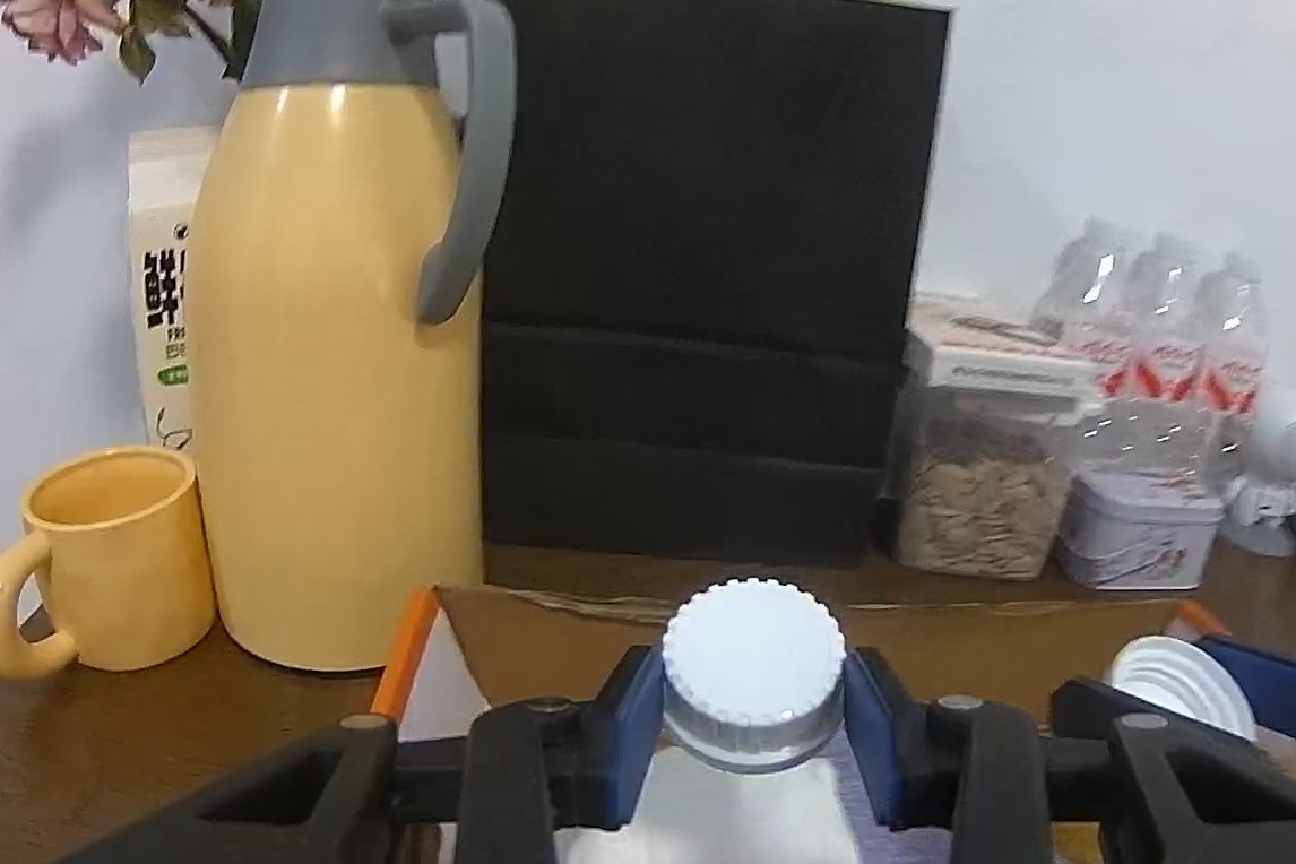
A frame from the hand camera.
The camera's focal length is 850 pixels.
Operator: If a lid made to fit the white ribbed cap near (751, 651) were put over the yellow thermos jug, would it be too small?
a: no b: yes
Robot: b: yes
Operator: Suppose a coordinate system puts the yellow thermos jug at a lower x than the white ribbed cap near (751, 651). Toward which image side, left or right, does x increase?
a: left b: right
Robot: b: right
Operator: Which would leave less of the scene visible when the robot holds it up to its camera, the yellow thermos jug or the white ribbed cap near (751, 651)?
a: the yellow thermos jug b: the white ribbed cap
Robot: a: the yellow thermos jug
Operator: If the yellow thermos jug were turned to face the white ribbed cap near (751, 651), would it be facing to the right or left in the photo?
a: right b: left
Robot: a: right
